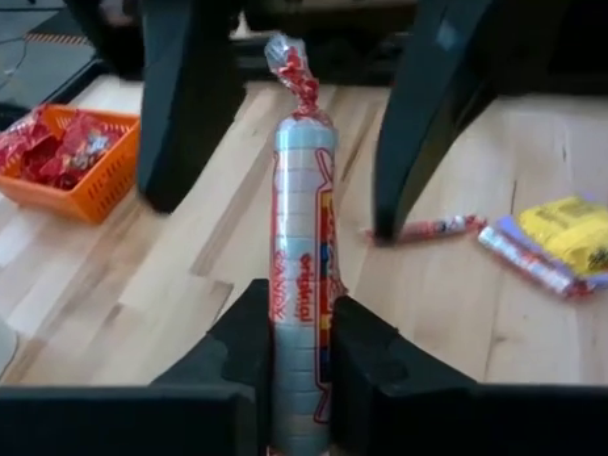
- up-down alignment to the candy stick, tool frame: 2.5 cm up
